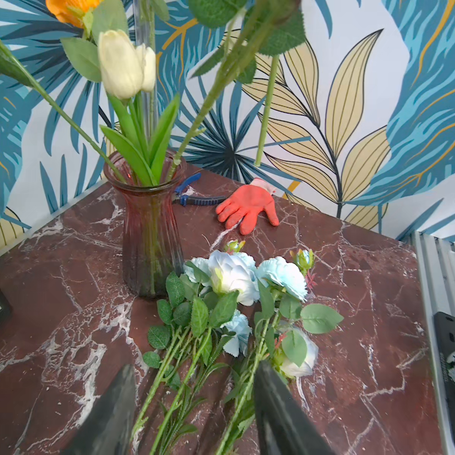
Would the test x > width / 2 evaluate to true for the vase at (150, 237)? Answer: No.
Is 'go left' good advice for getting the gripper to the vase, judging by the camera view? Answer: Yes.
